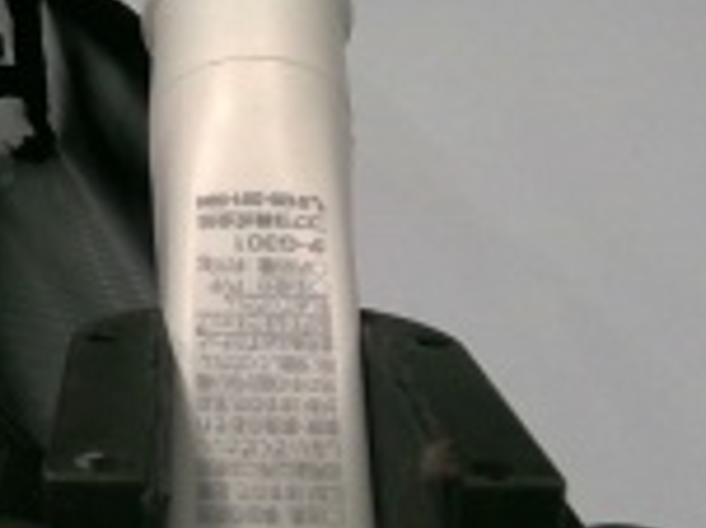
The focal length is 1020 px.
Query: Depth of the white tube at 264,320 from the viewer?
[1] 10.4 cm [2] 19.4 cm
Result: 1
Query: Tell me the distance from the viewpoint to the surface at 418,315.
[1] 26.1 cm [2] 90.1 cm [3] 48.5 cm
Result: 1
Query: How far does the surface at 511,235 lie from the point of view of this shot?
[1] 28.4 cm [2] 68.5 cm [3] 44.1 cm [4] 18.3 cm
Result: 1
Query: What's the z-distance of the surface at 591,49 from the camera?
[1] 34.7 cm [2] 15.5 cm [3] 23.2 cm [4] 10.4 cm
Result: 1
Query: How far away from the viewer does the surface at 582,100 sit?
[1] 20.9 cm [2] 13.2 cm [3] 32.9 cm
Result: 3
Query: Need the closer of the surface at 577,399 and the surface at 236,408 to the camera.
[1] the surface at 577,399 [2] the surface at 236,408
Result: 2
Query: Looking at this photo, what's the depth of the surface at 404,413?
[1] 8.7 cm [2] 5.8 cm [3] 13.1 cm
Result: 1
